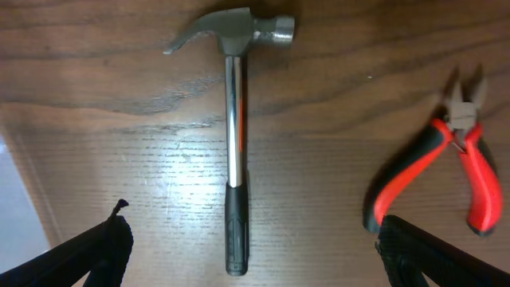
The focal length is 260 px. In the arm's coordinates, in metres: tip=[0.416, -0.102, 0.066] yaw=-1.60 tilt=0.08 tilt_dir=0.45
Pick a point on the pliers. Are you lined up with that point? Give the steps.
Pliers: at (454, 128)
Spot straight below the gripper: (257, 153)
Offset right in the picture ≈ 0.110 m
Offset up in the picture ≈ 0.023 m
Picture right, in the arm's axes = (cos(yaw), sin(yaw)) = (cos(-1.60), sin(-1.60)) = (-0.029, -1.000)
Picture up, in the arm's axes = (-sin(yaw), cos(yaw)) = (1.000, -0.029)
Move = offset right × picture right + offset up × picture up = 0.110 × (-0.029, -1.000) + 0.023 × (1.000, -0.029) = (0.020, -0.111) m
Target = tip + move = (0.416, -0.102) + (0.020, -0.111) = (0.436, -0.213) m
Length of the move = √(0.020² + (-0.111)²) = 0.113 m
Lined up (within 0.02 m)? 0.113 ≥ 0.02, so no
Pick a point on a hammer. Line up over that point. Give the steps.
Hammer: at (241, 30)
Spot straight below the gripper: (257, 153)
Offset right in the picture ≈ -0.008 m
Offset up in the picture ≈ 0.073 m
Picture right, in the arm's axes = (cos(yaw), sin(yaw)) = (cos(-1.60), sin(-1.60)) = (-0.029, -1.000)
Picture up, in the arm's axes = (-sin(yaw), cos(yaw)) = (1.000, -0.029)
Move = offset right × picture right + offset up × picture up = -0.008 × (-0.029, -1.000) + 0.073 × (1.000, -0.029) = (0.073, 0.006) m
Target = tip + move = (0.416, -0.102) + (0.073, 0.006) = (0.489, -0.096) m
Length of the move = √(0.073² + 0.006²) = 0.073 m
Lined up before moving (within 0.02 m)? 0.073 ≥ 0.02, so no
